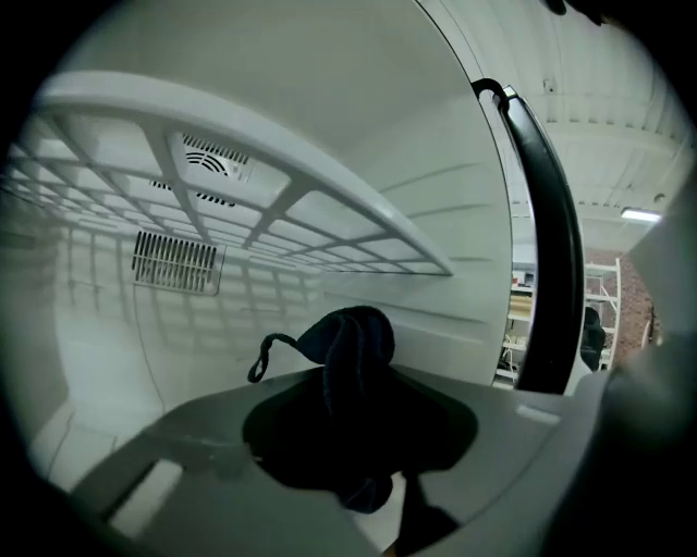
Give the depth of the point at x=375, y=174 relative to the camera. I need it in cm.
17.4
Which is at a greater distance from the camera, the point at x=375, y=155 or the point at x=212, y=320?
point at x=375, y=155
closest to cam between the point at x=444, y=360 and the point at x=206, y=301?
point at x=444, y=360
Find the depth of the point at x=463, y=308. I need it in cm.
9.6
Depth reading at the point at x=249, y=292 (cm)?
16.9
